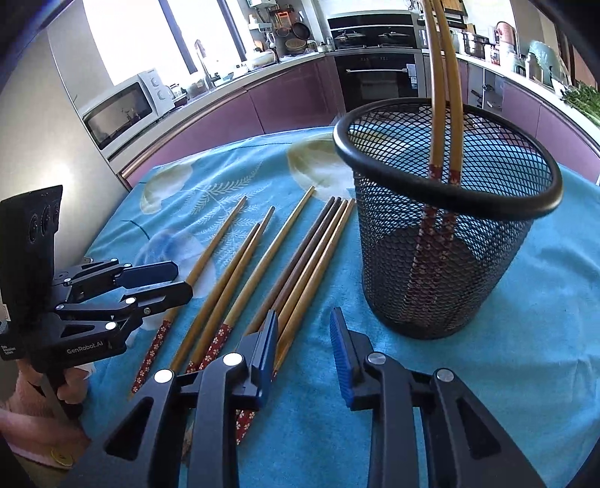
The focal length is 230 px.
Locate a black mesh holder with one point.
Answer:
[446, 240]

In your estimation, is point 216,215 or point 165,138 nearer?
point 216,215

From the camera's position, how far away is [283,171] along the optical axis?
24.7cm

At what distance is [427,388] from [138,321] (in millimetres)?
161

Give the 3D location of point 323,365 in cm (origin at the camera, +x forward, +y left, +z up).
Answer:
(11.7, -1.2, -5.8)

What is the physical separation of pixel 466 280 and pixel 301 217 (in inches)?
5.73

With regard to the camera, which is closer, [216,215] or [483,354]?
[483,354]

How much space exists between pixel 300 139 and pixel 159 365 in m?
0.28

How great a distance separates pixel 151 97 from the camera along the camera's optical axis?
594 millimetres

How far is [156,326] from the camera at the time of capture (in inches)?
6.41

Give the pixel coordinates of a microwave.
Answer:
(127, 109)

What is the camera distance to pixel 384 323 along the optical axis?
0.12 meters

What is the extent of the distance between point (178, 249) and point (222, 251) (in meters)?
0.06

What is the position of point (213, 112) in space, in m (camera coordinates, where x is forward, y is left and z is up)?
(0.726, 0.347, 0.583)

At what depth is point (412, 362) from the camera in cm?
10.5

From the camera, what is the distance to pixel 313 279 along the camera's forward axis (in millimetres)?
151

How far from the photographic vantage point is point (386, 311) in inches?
4.52

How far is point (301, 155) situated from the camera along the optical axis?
0.25m

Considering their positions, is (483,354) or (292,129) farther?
(292,129)
